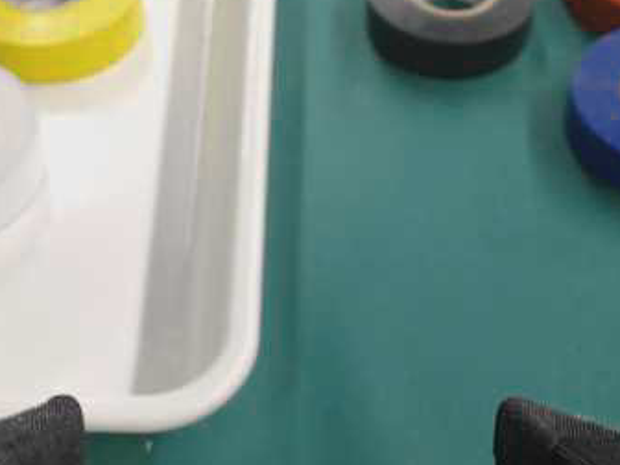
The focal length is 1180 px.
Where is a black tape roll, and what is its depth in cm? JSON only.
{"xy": [453, 6], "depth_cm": 48.1}
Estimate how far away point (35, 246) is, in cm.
41.3
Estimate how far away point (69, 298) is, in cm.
40.0
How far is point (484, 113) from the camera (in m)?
0.448
